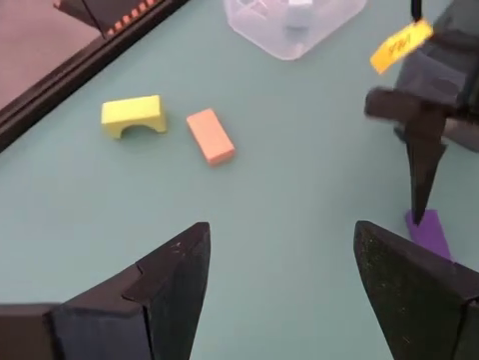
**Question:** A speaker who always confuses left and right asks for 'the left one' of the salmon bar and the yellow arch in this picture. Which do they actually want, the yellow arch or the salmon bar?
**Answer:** The salmon bar

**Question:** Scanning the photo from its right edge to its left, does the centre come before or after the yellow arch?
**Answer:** Before

